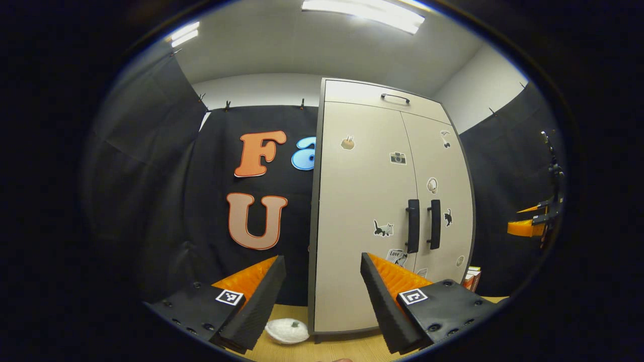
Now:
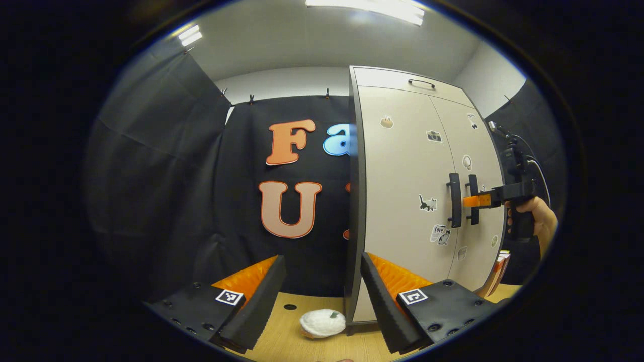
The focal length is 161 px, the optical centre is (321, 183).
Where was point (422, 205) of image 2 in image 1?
[377, 230]
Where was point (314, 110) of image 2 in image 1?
[287, 121]
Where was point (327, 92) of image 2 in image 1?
[302, 103]
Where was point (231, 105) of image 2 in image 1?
[207, 111]
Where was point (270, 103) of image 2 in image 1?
[245, 111]
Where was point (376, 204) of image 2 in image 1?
[328, 228]
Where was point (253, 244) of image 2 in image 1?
[223, 253]
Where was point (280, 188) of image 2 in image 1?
[247, 201]
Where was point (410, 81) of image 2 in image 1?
[383, 96]
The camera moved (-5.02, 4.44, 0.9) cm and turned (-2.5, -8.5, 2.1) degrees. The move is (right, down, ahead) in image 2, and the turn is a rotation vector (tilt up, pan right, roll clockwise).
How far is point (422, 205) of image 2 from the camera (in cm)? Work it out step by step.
In image 1: (377, 230)
Lens distortion: too large to triangulate
Depth by eye ≈ 31.6 cm
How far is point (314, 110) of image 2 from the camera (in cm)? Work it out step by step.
In image 1: (287, 121)
Lens distortion: too large to triangulate
Depth by eye ≈ 88.0 cm
